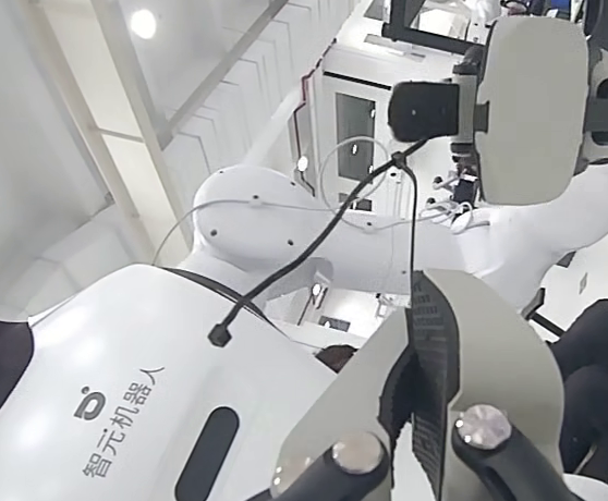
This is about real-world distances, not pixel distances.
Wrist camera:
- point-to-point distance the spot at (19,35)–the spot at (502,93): 3.18 m
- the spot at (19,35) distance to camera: 2.85 m
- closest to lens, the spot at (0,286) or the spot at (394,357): the spot at (394,357)
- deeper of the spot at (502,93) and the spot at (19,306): the spot at (19,306)
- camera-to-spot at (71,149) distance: 3.31 m
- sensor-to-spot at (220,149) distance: 3.87 m
